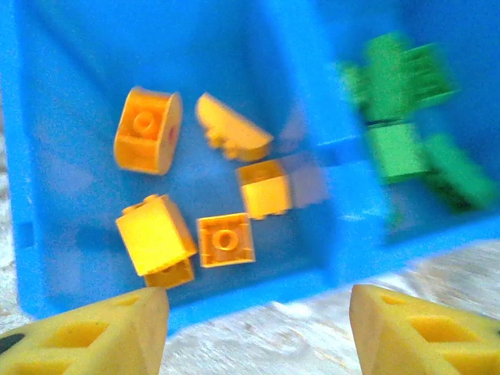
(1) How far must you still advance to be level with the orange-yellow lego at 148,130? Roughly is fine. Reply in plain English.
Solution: The remaining forward travel before the fingers are even with the orange-yellow lego at 148,130 is 14 cm.
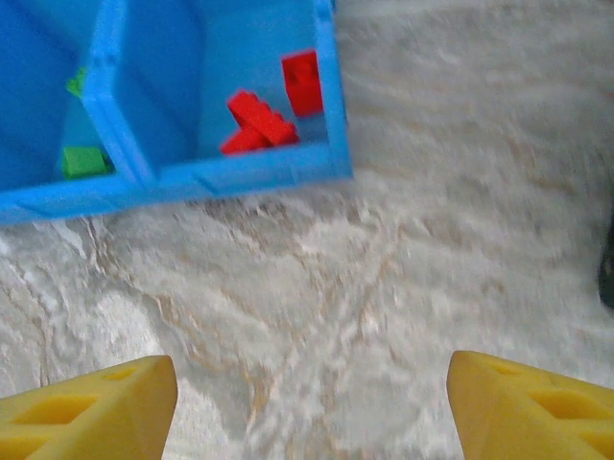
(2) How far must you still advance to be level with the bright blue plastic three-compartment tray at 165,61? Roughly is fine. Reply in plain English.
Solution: The remaining forward travel before the fingers are even with the bright blue plastic three-compartment tray at 165,61 is 26 cm.
